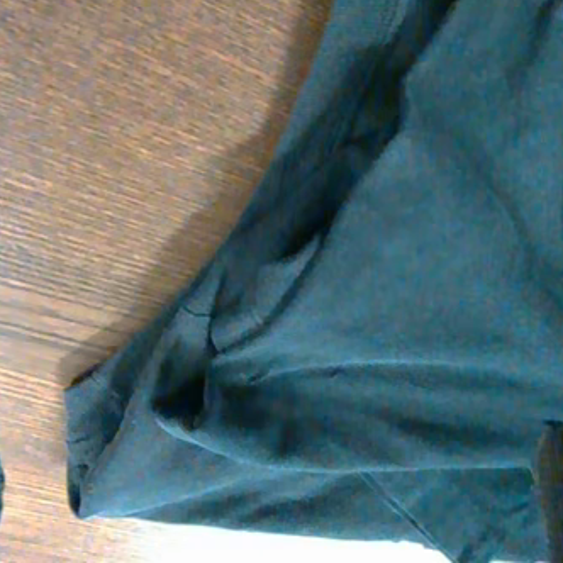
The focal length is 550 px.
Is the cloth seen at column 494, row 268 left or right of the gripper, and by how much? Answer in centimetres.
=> 8.0 right
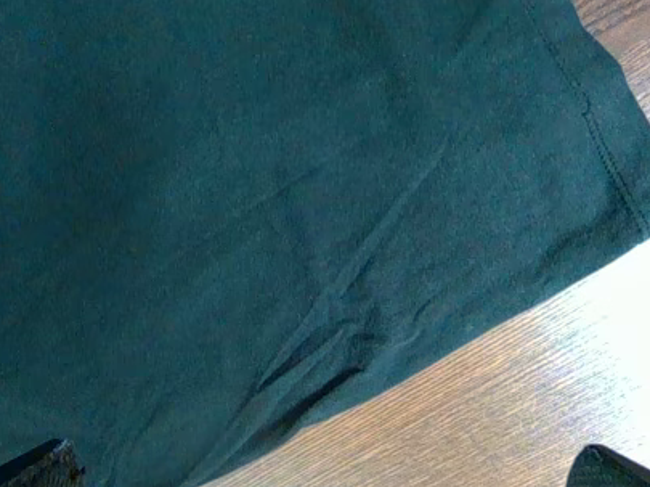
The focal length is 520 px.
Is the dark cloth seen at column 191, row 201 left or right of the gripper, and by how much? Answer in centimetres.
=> 6.9 left
